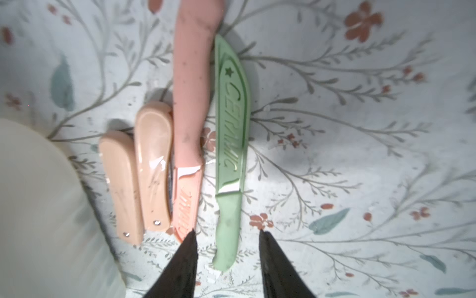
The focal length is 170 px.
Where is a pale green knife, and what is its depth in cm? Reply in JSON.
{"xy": [232, 88], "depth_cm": 8.6}
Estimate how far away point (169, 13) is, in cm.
7.8
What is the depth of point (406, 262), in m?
0.139
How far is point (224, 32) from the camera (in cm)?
8.0
